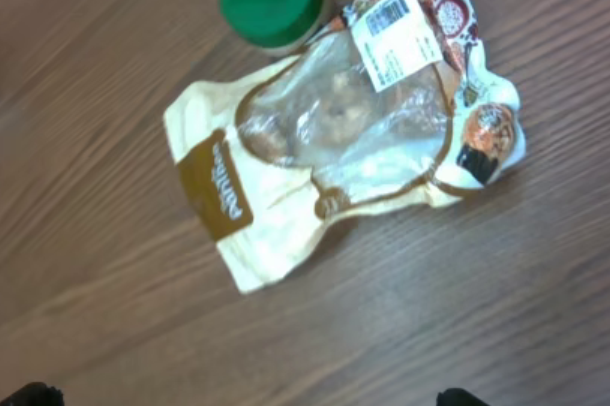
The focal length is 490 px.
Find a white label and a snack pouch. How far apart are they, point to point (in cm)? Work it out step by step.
White label: pixel (393, 35), depth ≈ 27.7 cm
Snack pouch: pixel (367, 129), depth ≈ 28.9 cm
Gap across the image ≈ 5.3 cm
Depth gap = 28.9 - 27.7 = 1.2 cm
Straight-line distance = √(gap across the image² + depth gap²) = √(5.3² + 1.2²) = 5.4 cm
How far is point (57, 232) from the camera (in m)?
0.49
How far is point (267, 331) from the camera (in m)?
0.40
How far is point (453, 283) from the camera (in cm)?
34.5
